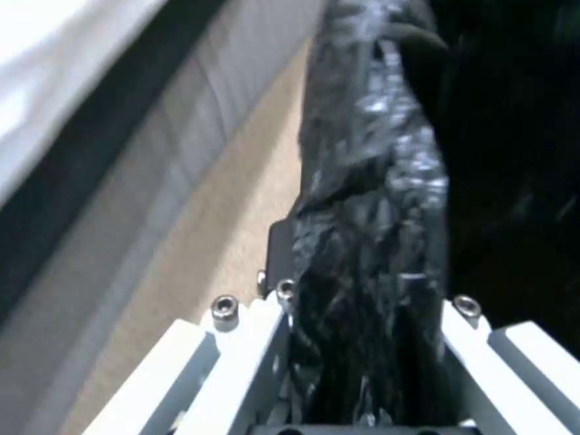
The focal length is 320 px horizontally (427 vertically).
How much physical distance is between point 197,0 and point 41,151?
24.8 cm

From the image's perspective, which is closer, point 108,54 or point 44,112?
point 44,112

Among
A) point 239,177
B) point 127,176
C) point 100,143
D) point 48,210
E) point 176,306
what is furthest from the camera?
point 239,177

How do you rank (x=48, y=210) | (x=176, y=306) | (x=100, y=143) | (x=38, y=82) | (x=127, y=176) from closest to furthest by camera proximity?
(x=38, y=82)
(x=48, y=210)
(x=100, y=143)
(x=127, y=176)
(x=176, y=306)

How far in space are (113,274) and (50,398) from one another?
0.128 meters

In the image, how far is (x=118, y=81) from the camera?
1.071 ft

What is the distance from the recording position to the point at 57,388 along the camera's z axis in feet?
1.294

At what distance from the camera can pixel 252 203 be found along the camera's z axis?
0.547 meters

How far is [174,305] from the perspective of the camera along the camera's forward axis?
48.1cm

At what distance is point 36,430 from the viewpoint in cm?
38.2

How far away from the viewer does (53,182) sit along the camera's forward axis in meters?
0.283

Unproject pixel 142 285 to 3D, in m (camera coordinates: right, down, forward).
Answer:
(-0.232, 0.080, 0.497)

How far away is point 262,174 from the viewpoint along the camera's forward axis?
22.58 inches

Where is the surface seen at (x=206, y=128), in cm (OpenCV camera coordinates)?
(-14.1, -11.1, 53.1)

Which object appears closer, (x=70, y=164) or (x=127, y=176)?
(x=70, y=164)

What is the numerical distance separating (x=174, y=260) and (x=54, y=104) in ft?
0.923

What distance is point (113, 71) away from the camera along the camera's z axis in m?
0.318

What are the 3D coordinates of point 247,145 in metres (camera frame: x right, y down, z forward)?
(-0.082, -0.104, 0.613)

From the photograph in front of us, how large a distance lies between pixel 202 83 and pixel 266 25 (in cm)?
18.9

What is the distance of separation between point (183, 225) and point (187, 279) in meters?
0.076

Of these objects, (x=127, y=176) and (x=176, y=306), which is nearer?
(x=127, y=176)

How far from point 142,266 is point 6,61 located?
0.997 feet

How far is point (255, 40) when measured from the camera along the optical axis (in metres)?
0.588
